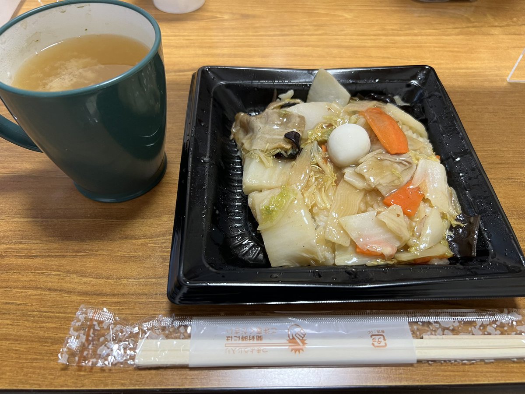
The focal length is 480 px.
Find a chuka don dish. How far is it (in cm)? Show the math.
Pixel: (344, 181)
Opposite edges: (232, 129), (448, 230)
Apparent size = √((448 − 232)² + (230 − 129)²) = 238 px
Physical size ≈ 13.9 cm
Depth = focal length × physical size / apparent size = 480 × 13.9 / 238 = 28.0 cm
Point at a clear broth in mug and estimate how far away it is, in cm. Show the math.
Pixel: (78, 62)
Opposite edges: (13, 78), (146, 47)
Apparent size = √((146 − 13)² + (78 − 47)²) = 137 px
Physical size ≈ 7.5 cm
Depth = focal length × physical size / apparent size = 480 × 7.5 / 137 = 26.3 cm
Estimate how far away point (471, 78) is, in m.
0.385
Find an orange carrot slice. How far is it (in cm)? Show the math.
Pixel: (386, 131)
Opposite edges: (368, 108), (405, 153)
Apparent size = √((405 − 368)² + (153 − 108)²) = 58 px
Physical size ≈ 3.5 cm
Depth = focal length × physical size / apparent size = 480 × 3.5 / 58 = 29.0 cm
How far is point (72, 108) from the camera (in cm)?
22.6
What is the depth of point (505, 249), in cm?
25.0
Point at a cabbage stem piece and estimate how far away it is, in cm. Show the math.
Pixel: (285, 227)
Opposite edges: (267, 191), (304, 264)
Apparent size = √((304 − 267)² + (264 − 191)²) = 82 px
Physical size ≈ 4.5 cm
Depth = focal length × physical size / apparent size = 480 × 4.5 / 82 = 26.3 cm
